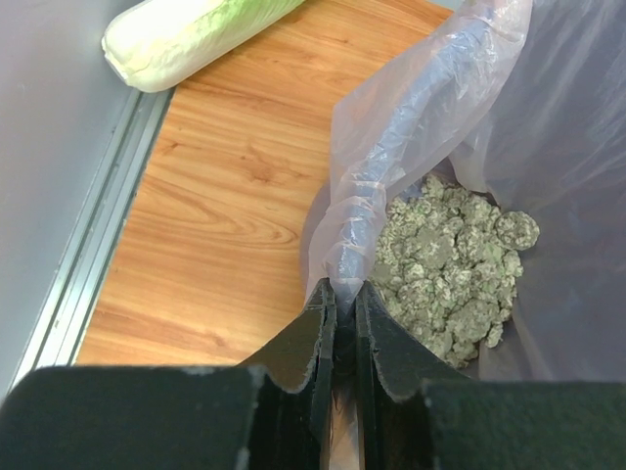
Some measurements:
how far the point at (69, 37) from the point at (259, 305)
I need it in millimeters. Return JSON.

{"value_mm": 275}

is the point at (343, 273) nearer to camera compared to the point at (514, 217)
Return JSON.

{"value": true}

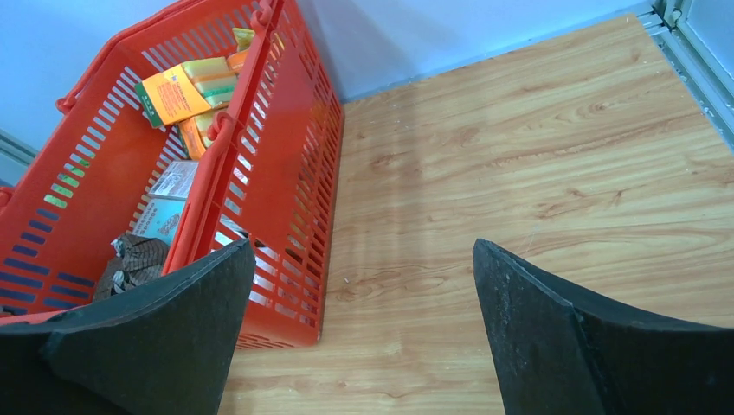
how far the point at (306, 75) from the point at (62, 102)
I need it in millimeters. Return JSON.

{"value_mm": 317}

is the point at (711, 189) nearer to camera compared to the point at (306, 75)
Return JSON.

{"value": true}

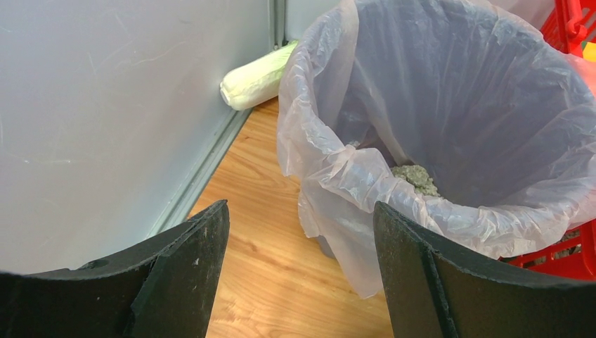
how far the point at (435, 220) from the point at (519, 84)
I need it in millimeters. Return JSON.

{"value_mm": 210}

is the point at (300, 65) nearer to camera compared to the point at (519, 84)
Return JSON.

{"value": true}

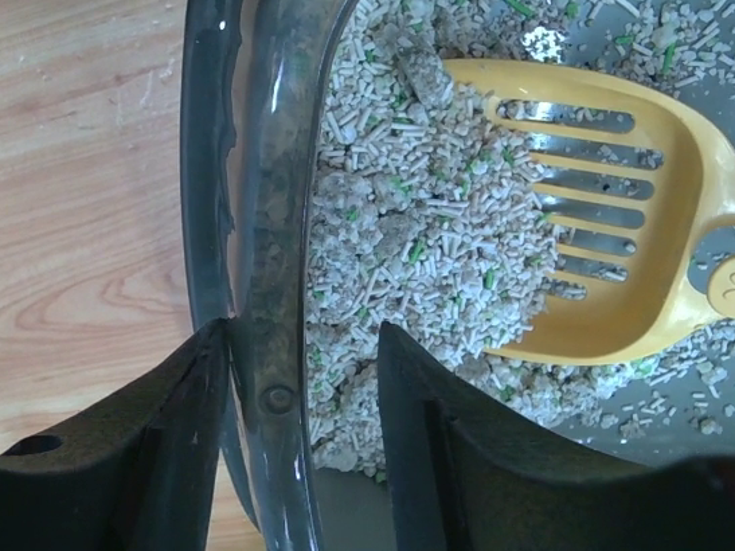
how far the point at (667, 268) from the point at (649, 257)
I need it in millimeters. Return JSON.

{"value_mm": 12}

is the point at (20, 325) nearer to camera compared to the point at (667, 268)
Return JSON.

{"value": false}

